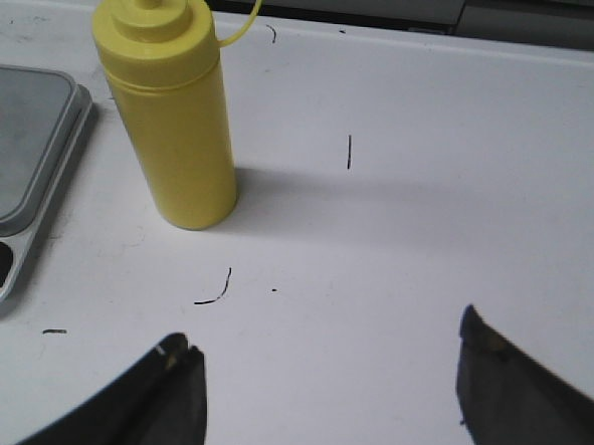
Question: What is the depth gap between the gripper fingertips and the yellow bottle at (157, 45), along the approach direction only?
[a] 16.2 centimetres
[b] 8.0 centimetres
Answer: [a] 16.2 centimetres

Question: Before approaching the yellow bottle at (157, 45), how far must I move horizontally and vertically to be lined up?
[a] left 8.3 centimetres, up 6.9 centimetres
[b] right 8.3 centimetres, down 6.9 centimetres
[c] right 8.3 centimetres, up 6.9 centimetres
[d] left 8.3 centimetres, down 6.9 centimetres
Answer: [a] left 8.3 centimetres, up 6.9 centimetres

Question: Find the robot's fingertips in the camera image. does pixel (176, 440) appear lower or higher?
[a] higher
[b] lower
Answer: [b] lower

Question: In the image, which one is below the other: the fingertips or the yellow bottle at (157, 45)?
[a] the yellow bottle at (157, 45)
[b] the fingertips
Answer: [b] the fingertips

